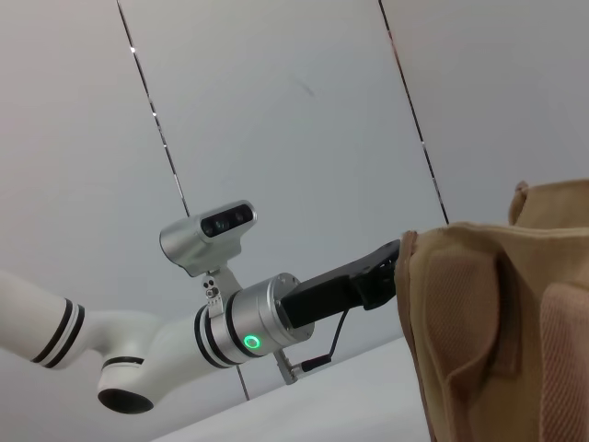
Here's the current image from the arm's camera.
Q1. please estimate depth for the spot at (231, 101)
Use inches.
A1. About 33.6 inches.

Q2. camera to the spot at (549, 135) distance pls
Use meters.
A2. It's 0.724 meters away.

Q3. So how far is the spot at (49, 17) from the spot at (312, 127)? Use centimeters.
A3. About 40.7 centimeters apart.

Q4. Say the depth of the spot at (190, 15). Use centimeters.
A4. 84.0 centimeters or so.

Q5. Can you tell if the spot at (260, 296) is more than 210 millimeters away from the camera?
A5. yes

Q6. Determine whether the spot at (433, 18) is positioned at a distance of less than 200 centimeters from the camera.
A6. yes

